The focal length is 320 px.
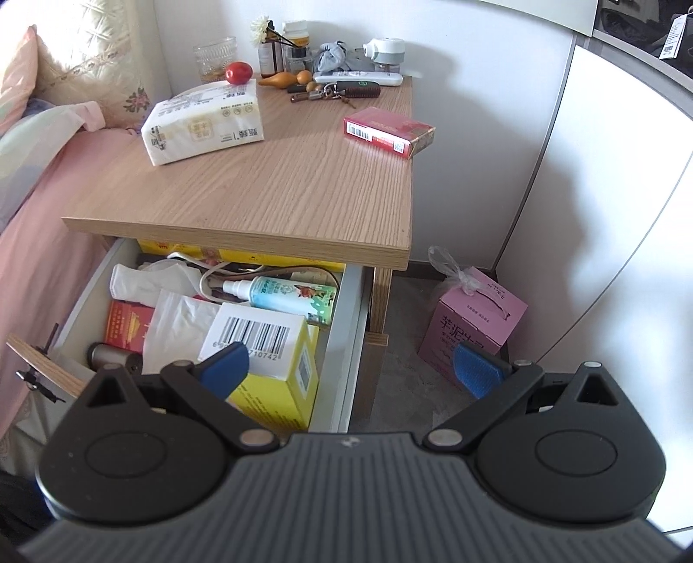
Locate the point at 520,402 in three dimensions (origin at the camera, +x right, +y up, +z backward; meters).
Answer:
(0.044, -0.036, -0.071)

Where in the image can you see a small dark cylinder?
(111,357)

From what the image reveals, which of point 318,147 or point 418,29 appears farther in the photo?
point 418,29

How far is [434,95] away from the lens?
557 mm

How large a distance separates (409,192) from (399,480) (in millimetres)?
252

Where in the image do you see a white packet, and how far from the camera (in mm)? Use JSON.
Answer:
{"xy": [173, 325], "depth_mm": 296}

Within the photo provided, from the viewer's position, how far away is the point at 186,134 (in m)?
0.296

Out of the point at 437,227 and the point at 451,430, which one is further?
the point at 437,227

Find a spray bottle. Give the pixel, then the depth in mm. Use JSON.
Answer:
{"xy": [285, 294], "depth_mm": 335}

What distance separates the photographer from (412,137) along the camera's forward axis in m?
0.299

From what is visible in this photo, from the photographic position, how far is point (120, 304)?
0.321 m

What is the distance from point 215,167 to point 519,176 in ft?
2.116

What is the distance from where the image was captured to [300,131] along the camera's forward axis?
351 mm

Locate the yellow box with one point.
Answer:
(277, 372)

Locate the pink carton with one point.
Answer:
(471, 333)

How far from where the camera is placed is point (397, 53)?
451mm

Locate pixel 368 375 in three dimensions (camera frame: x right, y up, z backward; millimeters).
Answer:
(23, -151, -433)

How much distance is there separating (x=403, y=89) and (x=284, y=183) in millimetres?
311

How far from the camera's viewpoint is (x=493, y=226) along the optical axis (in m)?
0.783

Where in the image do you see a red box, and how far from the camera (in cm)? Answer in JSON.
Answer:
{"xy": [125, 325], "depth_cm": 31.2}

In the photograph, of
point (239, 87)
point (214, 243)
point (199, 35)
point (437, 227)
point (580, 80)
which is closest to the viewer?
point (214, 243)

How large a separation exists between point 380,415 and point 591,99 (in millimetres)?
798

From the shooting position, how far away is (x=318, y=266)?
361 millimetres
